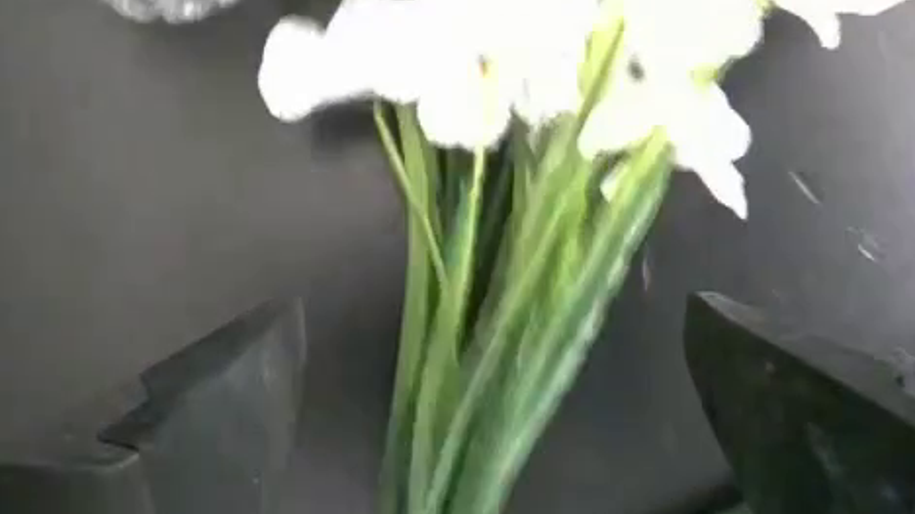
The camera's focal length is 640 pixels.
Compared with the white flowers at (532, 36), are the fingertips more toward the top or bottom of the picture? bottom
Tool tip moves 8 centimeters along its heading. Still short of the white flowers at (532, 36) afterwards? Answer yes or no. no
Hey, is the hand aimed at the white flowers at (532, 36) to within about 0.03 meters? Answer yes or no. no
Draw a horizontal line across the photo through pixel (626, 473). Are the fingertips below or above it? above
